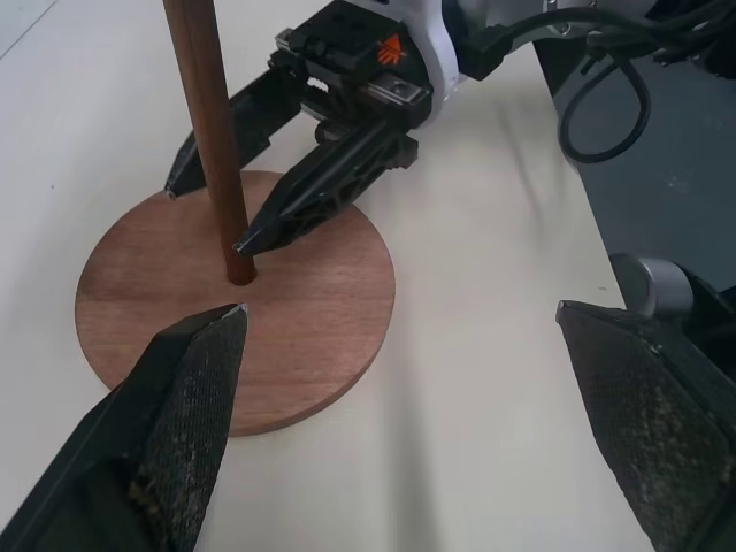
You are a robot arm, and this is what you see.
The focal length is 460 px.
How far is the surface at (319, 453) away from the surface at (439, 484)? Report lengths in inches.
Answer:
2.0 inches
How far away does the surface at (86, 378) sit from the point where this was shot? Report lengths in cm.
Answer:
19.5 centimetres
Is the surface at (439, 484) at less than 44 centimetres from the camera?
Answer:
yes
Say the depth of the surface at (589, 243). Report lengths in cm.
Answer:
26.6 centimetres
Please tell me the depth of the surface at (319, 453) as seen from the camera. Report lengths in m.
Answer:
0.185 metres
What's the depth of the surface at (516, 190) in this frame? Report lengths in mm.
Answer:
286 millimetres
